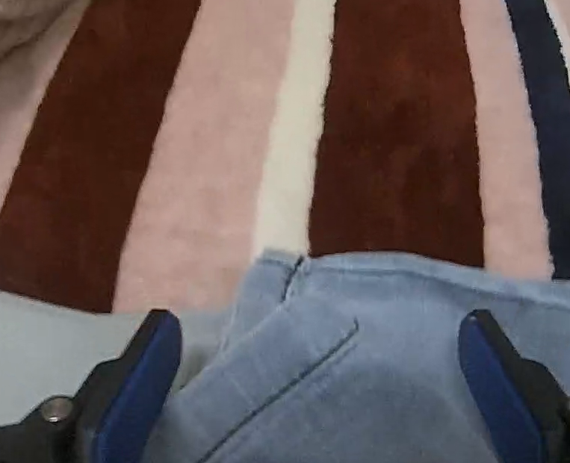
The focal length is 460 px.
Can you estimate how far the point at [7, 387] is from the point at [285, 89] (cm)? Roughly 17.7 cm
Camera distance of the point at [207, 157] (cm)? Roughly 20.5 cm
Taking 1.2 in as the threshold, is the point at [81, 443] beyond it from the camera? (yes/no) Yes
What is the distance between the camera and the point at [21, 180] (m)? Roughly 0.203 m
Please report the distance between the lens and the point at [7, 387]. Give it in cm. Roughly 12.2 cm
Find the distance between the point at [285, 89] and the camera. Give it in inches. Roughly 8.5 in
